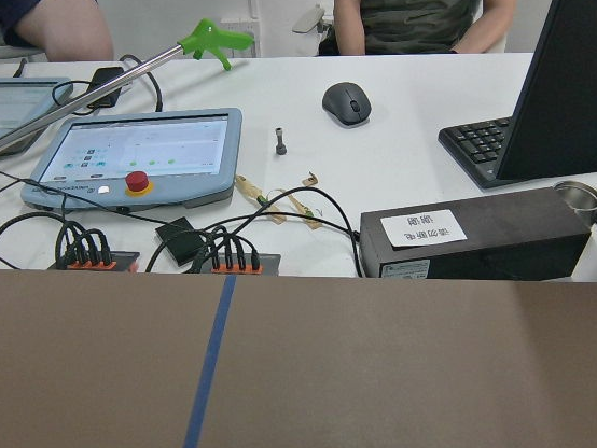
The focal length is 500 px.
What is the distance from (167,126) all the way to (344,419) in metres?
0.586

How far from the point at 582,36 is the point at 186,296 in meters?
0.376

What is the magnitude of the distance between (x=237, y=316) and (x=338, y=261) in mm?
210

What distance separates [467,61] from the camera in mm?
972

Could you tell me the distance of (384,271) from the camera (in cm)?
51.2

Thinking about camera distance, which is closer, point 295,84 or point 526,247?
point 526,247

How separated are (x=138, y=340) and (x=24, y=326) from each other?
10.4 centimetres

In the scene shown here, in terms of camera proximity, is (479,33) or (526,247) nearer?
(526,247)

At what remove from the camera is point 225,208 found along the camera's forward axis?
0.684 m

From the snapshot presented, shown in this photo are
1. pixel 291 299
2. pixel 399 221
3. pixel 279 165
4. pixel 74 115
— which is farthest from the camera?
pixel 74 115

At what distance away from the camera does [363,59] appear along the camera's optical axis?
1.010 meters

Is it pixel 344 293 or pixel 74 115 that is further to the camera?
pixel 74 115

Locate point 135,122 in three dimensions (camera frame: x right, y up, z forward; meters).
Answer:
(-0.265, 0.166, 0.808)

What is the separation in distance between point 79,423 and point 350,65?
82.7 centimetres

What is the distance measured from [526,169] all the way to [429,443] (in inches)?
10.90

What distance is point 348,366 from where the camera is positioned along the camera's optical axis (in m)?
0.379

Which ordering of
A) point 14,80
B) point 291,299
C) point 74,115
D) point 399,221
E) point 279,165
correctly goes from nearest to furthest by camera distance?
point 291,299
point 399,221
point 279,165
point 74,115
point 14,80

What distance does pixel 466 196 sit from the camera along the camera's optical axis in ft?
2.229

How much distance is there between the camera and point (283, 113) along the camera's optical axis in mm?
863

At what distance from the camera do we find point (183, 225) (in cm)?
64.3

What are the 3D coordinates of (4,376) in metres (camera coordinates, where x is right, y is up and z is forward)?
(-0.230, -0.120, 0.384)

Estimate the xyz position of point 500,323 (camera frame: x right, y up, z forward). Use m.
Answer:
(0.162, -0.080, 0.401)

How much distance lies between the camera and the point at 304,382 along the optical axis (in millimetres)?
370
